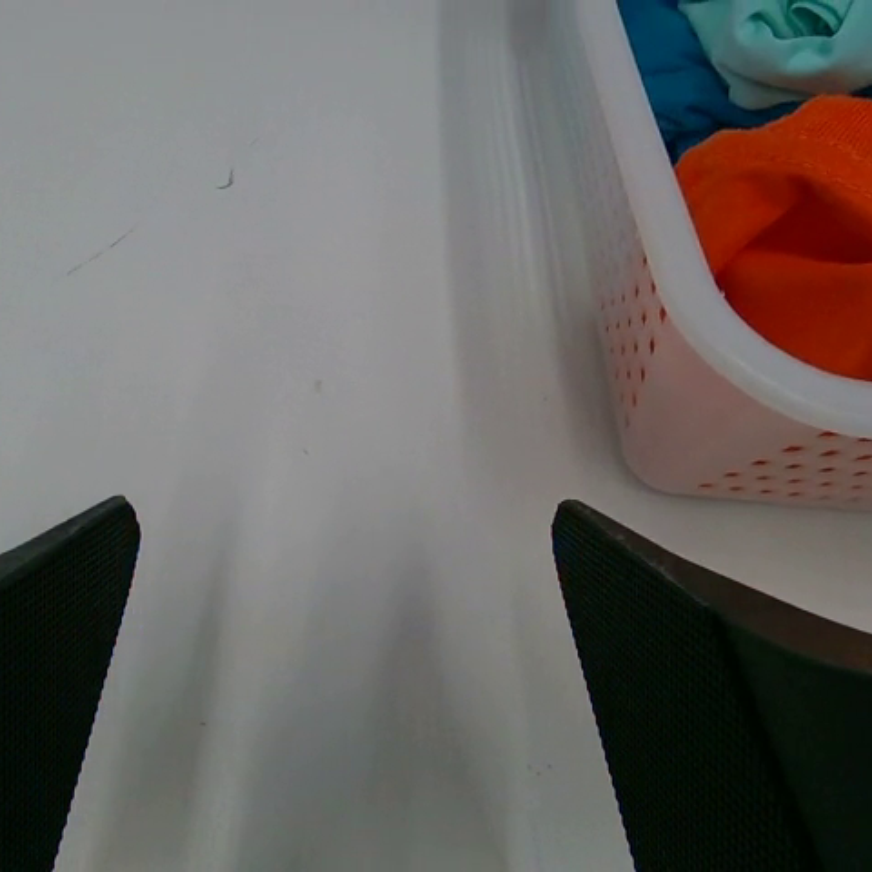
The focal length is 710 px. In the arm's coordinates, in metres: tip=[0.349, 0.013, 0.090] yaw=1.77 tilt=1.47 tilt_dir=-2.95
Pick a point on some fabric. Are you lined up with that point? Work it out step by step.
Fabric: pixel (812, 231)
Going straight down, the gripper lands at: (326, 638)
Offset right in the picture ~ 0.109 m
Offset up in the picture ~ 0.064 m
Picture right, in the arm's axes = (cos(yaw), sin(yaw)) = (cos(1.77), sin(1.77)) = (-0.198, 0.980)
Picture up, in the arm's axes = (-sin(yaw), cos(yaw)) = (-0.980, -0.198)
Move = offset right * picture right + offset up * picture up = 0.109 * (-0.198, 0.980) + 0.064 * (-0.980, -0.198) = (-0.084, 0.094) m
Target = tip + move = (0.349, 0.013) + (-0.084, 0.094) = (0.265, 0.107) m
Distance to move = sqrt((-0.084)**2 + 0.094**2) = 0.126 m
Lined up (within 0.02 m)? 0.126 >= 0.02, so no
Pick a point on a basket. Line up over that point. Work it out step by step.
Basket: pixel (723, 416)
Going straight down, the gripper lands at: (326, 638)
Offset right in the picture ~ 0.099 m
Offset up in the picture ~ 0.037 m
Picture right, in the arm's axes = (cos(yaw), sin(yaw)) = (cos(1.77), sin(1.77)) = (-0.198, 0.980)
Picture up, in the arm's axes = (-sin(yaw), cos(yaw)) = (-0.980, -0.198)
Move = offset right * picture right + offset up * picture up = 0.099 * (-0.198, 0.980) + 0.037 * (-0.980, -0.198) = (-0.056, 0.090) m
Target = tip + move = (0.349, 0.013) + (-0.056, 0.090) = (0.293, 0.103) m
Distance to move = sqrt((-0.056)**2 + 0.090**2) = 0.106 m
Lined up to begin with (within 0.02 m)? 0.106 >= 0.02, so no
